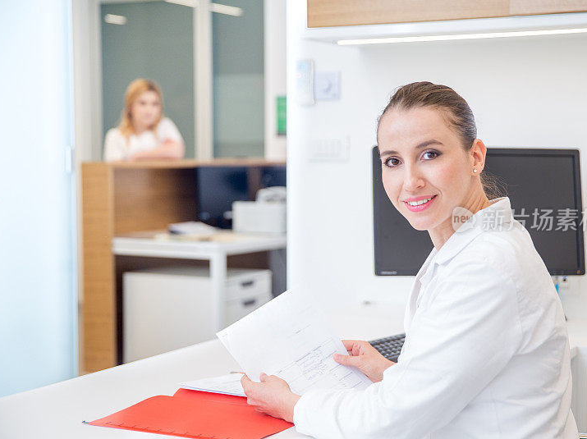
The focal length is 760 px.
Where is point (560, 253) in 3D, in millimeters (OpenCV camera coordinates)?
(792, 102, 2252)

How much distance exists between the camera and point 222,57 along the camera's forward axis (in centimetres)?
657

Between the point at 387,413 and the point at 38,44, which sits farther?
the point at 38,44

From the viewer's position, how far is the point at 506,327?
3.74 ft

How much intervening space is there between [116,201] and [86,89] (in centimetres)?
296

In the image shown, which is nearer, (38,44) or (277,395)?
(277,395)

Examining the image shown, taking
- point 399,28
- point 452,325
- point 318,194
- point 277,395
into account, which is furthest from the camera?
point 318,194

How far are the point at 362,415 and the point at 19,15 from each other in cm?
251

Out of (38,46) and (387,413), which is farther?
(38,46)

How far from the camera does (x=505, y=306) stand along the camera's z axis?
1137 mm

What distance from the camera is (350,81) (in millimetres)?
2661

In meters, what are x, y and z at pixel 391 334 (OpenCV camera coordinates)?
(0.27, 0.32, 2.14)

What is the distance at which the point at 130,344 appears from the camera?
4.24m

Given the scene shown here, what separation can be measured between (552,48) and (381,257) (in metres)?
0.87

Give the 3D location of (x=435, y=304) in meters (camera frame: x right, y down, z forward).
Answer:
(0.22, 0.13, 1.17)

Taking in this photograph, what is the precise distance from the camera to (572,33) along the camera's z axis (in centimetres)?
221

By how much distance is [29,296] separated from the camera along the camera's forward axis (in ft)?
10.4

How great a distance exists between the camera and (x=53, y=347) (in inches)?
126

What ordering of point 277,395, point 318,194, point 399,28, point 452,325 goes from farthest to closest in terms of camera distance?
point 318,194 → point 399,28 → point 277,395 → point 452,325

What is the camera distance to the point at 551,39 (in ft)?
7.87

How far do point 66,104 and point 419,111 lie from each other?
7.17 ft

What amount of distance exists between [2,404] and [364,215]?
1.52m

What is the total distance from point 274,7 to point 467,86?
400 centimetres
